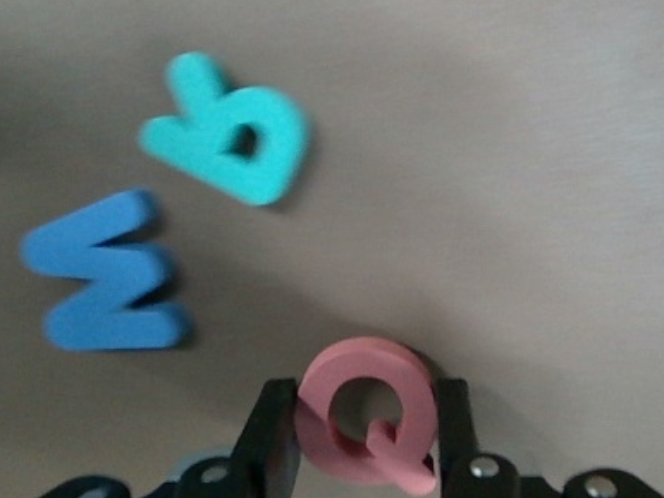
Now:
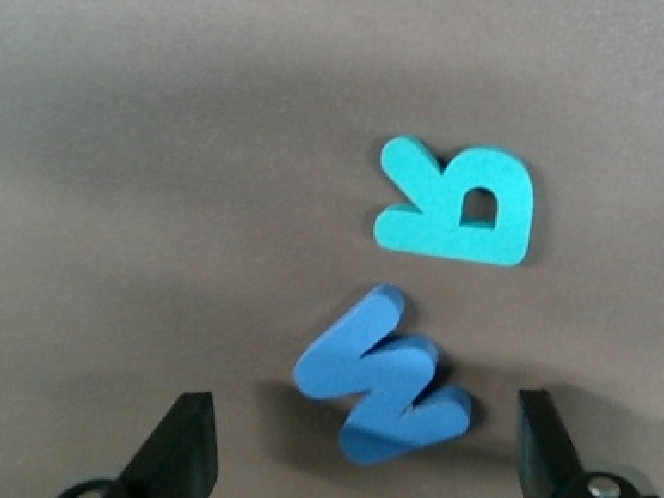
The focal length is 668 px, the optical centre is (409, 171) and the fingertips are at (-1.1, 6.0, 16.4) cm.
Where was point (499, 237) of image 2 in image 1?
[255, 175]
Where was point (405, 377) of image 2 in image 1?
[127, 279]
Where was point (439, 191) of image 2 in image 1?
[213, 115]
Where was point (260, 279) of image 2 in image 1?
[20, 144]
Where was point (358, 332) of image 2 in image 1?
[96, 223]
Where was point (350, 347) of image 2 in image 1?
[84, 234]
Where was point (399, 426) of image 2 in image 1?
[107, 323]
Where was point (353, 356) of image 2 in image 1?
[84, 243]
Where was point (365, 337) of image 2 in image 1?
[101, 229]
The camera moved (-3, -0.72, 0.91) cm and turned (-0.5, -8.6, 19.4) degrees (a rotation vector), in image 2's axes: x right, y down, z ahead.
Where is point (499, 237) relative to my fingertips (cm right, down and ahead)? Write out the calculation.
Match in image 1: (255, 175)
Lens distortion: small
With the camera's turn undone = (255, 175) rotated by (0.5, 8.6, -19.4) degrees = (365, 202)
Parallax in x = 365 - 499 = -134 px
Pixels from centre = 365 - 409 = -44 px
Depth = (focal length * move right - pixels from centre * move ahead) / parallax = (668 * (-3) - (-44) * 0.91) / (-134) = (-2004 - (-40.04)) / (-134) = -1963.96 / (-134) = 14.7 cm
Right of the camera = (x - centre x) * depth / focal length = (499 - 409) * 14.7 / 668 = 2.0 cm
Down from the camera = (y - centre y) * depth / focal length = (237 - 171) * 14.7 / 668 = 1.5 cm
Offset = (right, down, depth) - fingertips = (2.0, 1.5, 14.7) - (-1.1, 6.0, 16.4) = (3.1, -4.5, -1.7) cm
Between the fingers? no
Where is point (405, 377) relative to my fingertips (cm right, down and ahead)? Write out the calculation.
Match in image 1: (127, 279)
Lens distortion: small
With the camera's turn undone = (127, 279) rotated by (0.5, 8.6, -19.4) degrees = (285, 336)
Parallax in x = 285 - 405 = -120 px
Pixels from centre = 285 - 409 = -124 px
Depth = (focal length * move right - pixels from centre * move ahead) / parallax = (668 * (-3) - (-124) * 0.91) / (-120) = (-2004 - (-112.84)) / (-120) = -1891.16 / (-120) = 15.8 cm
Right of the camera = (x - centre x) * depth / focal length = (405 - 409) * 15.8 / 668 = -0.1 cm
Down from the camera = (y - centre y) * depth / focal length = (377 - 171) * 15.8 / 668 = 4.9 cm
Offset = (right, down, depth) - fingertips = (-0.1, 4.9, 15.8) - (-1.1, 6.0, 16.4) = (1.0, -1.1, -0.6) cm
Between the fingers? maybe
